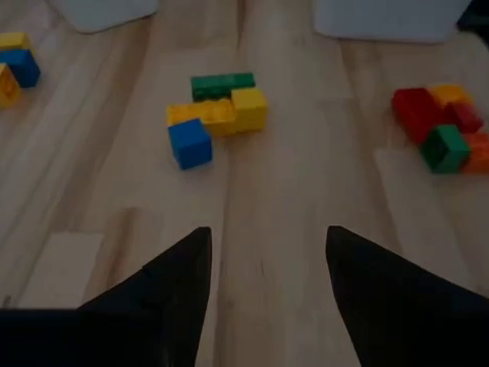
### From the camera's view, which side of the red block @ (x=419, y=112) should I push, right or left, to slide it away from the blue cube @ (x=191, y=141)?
left

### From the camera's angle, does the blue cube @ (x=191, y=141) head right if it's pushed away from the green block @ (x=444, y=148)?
no

